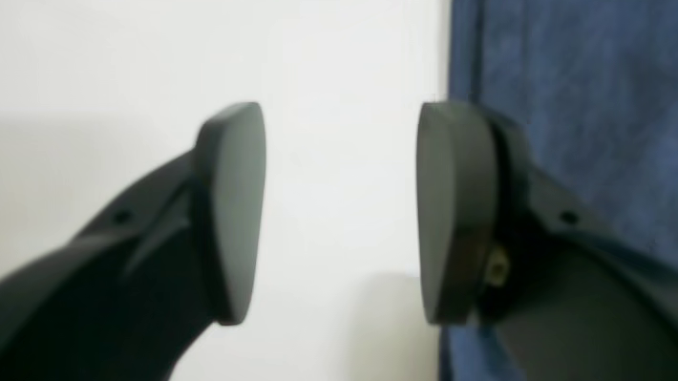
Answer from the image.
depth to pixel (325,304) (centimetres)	20
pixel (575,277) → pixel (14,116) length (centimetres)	22
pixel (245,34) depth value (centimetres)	20
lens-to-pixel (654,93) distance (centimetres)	18
